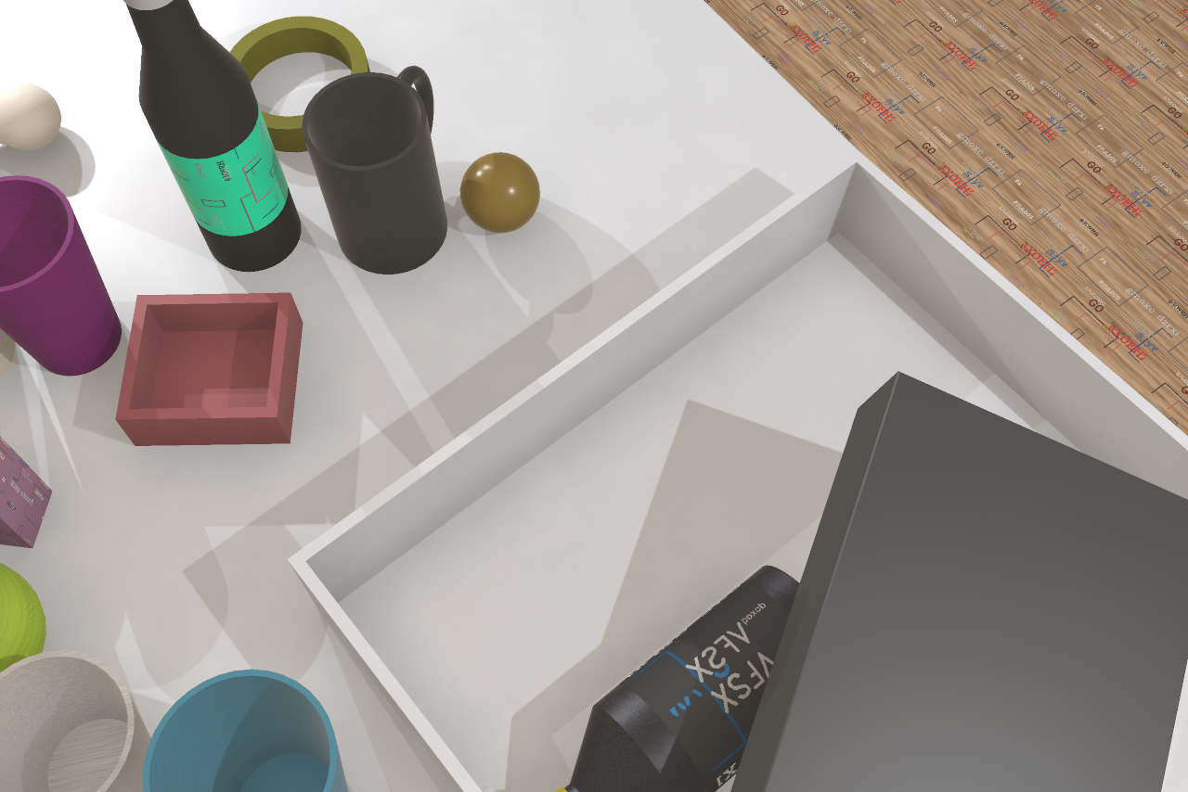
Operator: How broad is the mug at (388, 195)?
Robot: Something like 68 mm.
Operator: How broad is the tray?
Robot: Something like 97 mm.
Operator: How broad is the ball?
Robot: Something like 48 mm.
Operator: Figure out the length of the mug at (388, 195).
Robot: around 125 mm
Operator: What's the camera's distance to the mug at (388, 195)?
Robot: The camera is 769 mm from the mug at (388, 195).
